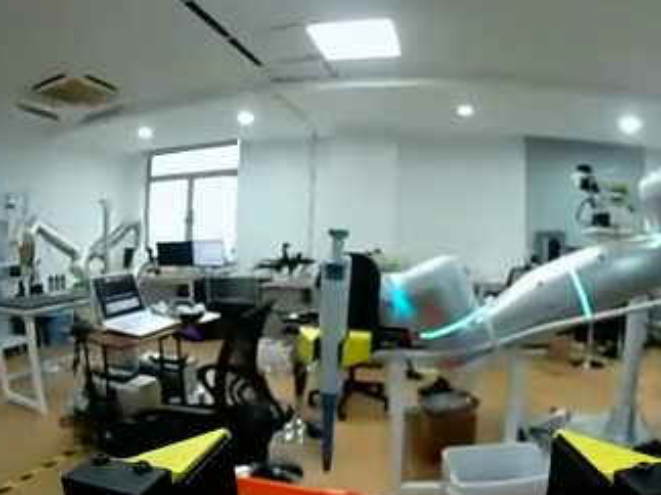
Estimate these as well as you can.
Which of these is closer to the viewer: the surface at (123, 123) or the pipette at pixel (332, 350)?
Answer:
Pretty sure it's the pipette at pixel (332, 350).
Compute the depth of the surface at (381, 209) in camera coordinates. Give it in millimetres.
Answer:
The camera is 5228 mm from the surface at (381, 209).
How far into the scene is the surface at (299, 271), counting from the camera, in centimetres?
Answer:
It's about 460.9 cm away.
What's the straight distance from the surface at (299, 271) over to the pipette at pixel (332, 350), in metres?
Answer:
It comes to 4.254 m.
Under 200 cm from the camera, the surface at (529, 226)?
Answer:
No.
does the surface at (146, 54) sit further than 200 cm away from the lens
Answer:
Yes.
